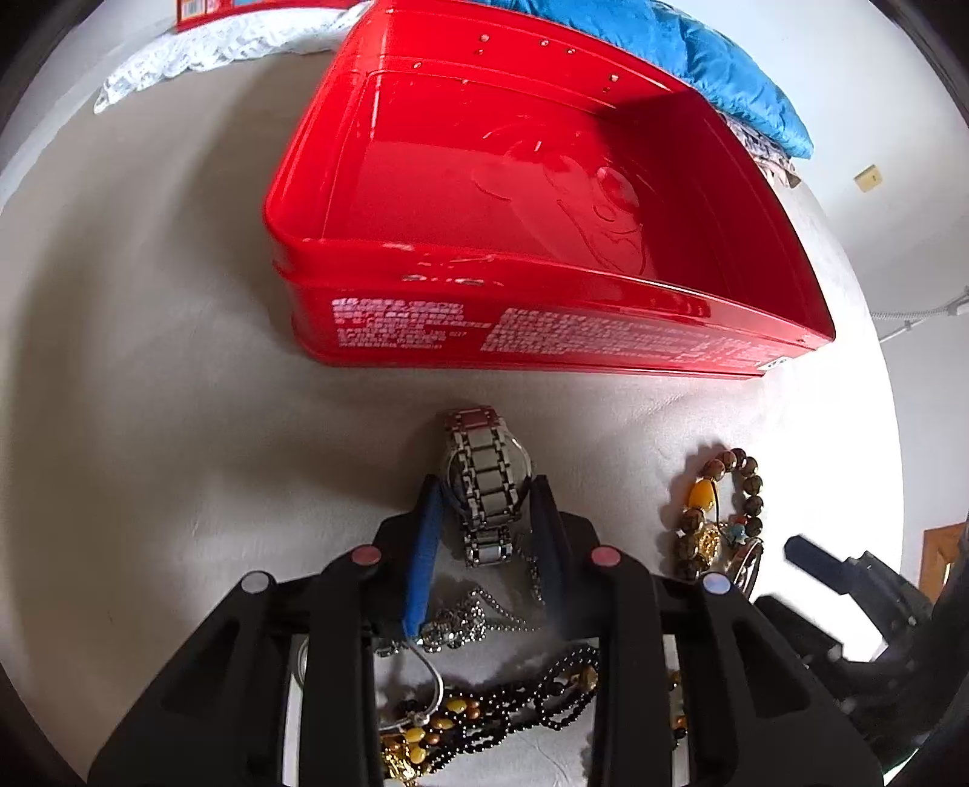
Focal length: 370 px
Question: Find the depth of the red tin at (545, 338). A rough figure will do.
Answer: Estimated at 11 centimetres.

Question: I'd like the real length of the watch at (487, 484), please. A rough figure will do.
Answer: Estimated 5 centimetres.

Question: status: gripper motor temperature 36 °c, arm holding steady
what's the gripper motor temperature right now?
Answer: the gripper motor is at 36 °c.

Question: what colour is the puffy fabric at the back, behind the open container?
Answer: it's bright blue.

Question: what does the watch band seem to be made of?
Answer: it seems to be made of metal links.

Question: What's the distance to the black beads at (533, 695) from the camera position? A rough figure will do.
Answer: 11 centimetres or so.

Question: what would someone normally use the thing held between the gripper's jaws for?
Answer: it's normally worn on the wrist to tell the time.

